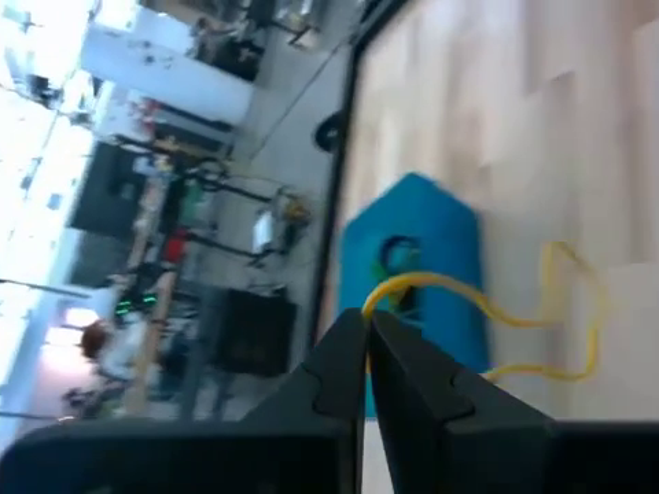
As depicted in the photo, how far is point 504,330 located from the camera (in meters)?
0.31

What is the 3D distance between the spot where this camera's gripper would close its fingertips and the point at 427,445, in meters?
0.05

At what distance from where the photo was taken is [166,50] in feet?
15.90

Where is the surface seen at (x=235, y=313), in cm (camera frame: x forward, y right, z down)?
(279.8, -59.4, 42.1)

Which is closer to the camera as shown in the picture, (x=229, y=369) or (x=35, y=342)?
(x=229, y=369)

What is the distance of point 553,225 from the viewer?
29.9 centimetres

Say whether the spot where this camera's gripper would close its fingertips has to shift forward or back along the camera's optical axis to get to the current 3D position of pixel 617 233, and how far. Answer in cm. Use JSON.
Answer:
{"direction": "forward", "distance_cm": 14.9}

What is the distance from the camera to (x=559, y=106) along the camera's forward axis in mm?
324

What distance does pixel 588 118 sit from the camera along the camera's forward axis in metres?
0.30

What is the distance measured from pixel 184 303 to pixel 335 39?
8.271 feet

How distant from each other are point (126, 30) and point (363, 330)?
5.55 metres

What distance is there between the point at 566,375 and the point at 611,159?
0.14 meters

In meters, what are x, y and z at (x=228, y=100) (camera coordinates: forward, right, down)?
(5.186, -1.178, -1.703)

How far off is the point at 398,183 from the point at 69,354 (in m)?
4.27

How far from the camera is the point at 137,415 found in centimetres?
276.2

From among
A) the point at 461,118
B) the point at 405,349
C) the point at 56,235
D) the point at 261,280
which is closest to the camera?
the point at 405,349

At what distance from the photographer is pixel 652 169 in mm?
250

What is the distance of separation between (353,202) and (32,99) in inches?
183.00

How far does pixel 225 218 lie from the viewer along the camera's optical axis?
181.06 inches

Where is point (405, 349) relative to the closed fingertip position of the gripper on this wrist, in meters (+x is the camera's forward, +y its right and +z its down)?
(-0.027, 0.005, -0.001)

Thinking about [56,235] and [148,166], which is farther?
[56,235]

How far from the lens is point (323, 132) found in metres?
0.70

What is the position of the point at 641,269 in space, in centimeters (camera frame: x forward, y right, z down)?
(24.0, 16.9, 1.2)

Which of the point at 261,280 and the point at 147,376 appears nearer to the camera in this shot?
the point at 147,376

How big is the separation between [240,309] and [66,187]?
2517 mm

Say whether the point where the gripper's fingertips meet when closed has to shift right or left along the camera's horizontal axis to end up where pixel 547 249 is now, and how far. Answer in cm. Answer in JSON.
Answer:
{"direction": "right", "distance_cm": 13.7}

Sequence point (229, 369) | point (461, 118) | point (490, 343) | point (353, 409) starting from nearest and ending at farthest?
point (353, 409) → point (490, 343) → point (461, 118) → point (229, 369)
